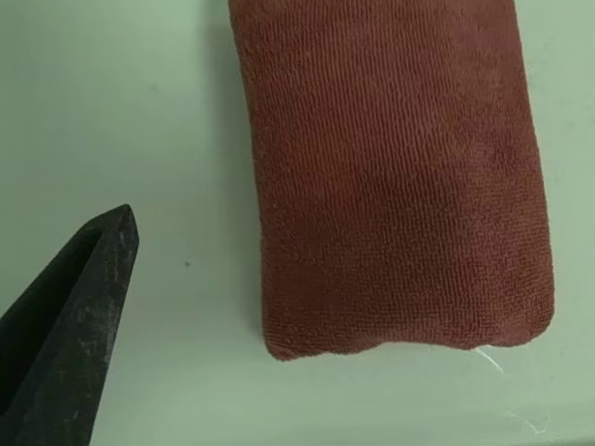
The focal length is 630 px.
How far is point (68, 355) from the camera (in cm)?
8.5
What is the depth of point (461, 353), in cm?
22.8
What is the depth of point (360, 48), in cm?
17.3
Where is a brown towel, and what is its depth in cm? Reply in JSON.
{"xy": [399, 175], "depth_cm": 17.3}
